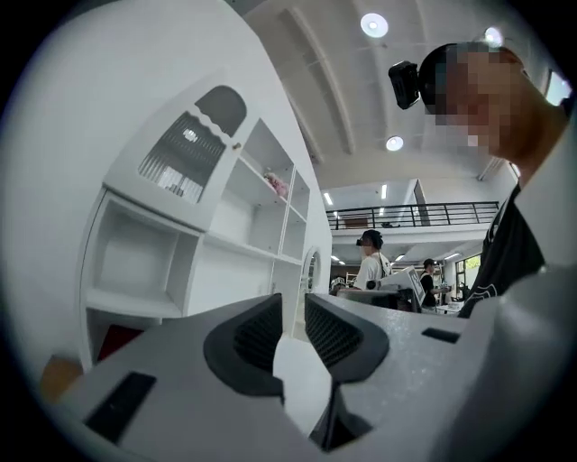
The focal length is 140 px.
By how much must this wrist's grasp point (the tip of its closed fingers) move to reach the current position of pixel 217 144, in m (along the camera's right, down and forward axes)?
(-0.266, -0.346, 0.287)

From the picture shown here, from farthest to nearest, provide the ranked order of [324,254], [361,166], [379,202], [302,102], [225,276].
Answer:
[379,202]
[361,166]
[302,102]
[324,254]
[225,276]

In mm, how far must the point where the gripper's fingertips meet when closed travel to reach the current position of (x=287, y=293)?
870

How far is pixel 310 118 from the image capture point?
405.8 centimetres

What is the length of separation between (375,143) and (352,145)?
88.0 centimetres

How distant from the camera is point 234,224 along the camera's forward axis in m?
0.738

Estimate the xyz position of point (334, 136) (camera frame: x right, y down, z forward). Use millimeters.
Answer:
(1647, -3545, 4543)

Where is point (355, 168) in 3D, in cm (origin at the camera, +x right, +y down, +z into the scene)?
(269.1, -251.4, 510.9)

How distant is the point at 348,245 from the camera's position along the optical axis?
4.507 metres

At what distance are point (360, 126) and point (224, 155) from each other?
546.0 centimetres

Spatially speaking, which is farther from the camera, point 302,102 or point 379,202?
point 379,202

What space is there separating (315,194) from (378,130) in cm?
441.1

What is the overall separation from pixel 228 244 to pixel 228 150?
35.8 centimetres

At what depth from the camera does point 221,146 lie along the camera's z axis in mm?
407

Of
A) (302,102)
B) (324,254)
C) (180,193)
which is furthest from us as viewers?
(302,102)

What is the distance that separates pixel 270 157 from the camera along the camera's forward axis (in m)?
0.842

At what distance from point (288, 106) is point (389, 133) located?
4586 millimetres

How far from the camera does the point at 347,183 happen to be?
5.324 metres

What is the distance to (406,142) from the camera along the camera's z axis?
143.08 inches

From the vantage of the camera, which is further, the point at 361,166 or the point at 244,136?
the point at 361,166

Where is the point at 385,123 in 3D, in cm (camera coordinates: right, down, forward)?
(320.3, -358.6, 336.6)

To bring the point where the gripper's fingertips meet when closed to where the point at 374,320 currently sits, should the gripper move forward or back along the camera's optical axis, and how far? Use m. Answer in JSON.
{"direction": "back", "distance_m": 0.052}

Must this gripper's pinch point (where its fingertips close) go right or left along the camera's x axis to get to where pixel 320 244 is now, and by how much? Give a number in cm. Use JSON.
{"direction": "right", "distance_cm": 43.4}

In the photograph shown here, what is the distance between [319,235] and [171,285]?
1.839m

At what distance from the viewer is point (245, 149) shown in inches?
30.81

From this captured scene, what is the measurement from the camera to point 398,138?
2781 mm
